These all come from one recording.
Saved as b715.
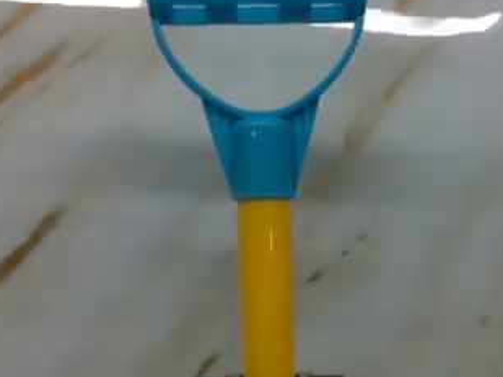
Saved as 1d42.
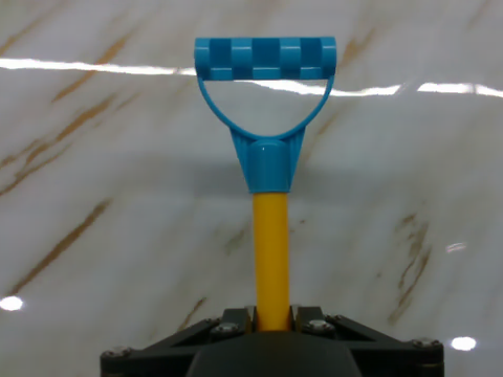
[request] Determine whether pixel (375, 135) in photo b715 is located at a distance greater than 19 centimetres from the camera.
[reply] Yes.
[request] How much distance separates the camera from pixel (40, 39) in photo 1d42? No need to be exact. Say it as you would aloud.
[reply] Thirty-five centimetres.
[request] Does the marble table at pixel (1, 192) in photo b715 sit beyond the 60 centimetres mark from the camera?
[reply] No.
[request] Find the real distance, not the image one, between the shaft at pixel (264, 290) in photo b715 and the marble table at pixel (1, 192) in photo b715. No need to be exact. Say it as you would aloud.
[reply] Twenty centimetres.
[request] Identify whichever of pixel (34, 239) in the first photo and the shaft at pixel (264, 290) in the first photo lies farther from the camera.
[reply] Pixel (34, 239) in the first photo.
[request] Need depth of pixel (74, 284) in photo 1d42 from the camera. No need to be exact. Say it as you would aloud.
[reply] Thirty-one centimetres.
